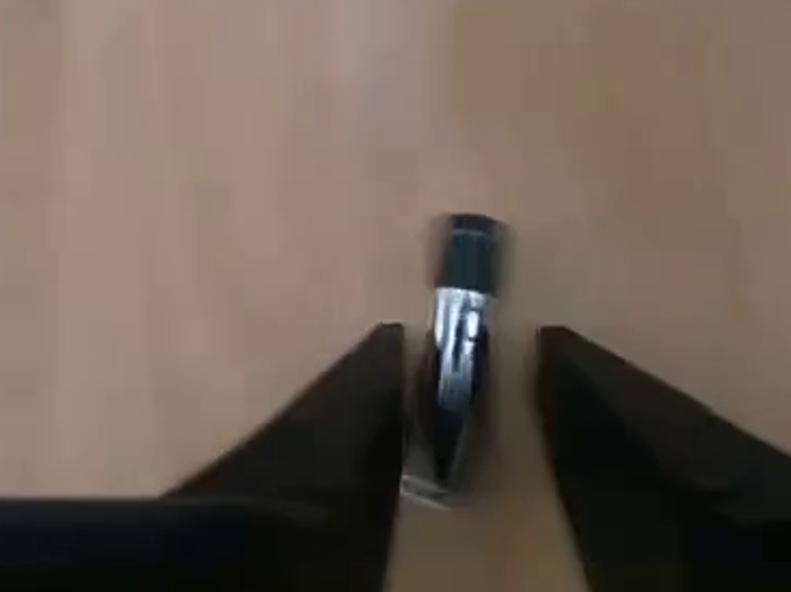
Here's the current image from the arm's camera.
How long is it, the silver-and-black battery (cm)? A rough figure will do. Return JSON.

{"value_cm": 4}

